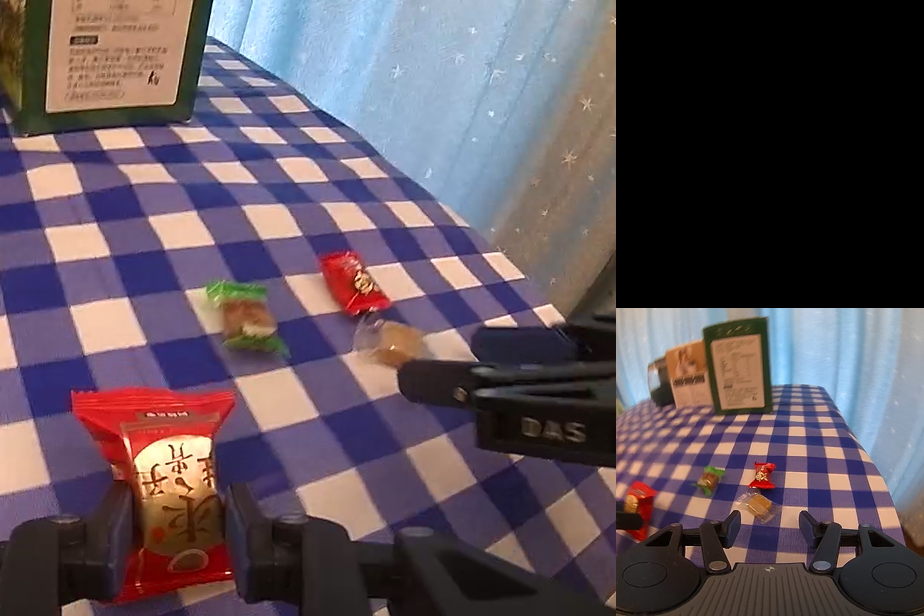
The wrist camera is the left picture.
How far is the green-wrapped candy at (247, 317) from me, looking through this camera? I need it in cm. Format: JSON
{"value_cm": 24.5}
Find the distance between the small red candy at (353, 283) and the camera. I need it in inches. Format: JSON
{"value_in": 11.3}
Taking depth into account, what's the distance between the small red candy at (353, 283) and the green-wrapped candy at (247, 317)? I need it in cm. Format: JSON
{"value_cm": 6.8}
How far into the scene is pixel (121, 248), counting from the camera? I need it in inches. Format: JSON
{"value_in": 10.5}
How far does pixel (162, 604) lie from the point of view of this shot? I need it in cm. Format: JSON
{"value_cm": 15.4}
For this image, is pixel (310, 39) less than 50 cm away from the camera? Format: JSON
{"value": false}
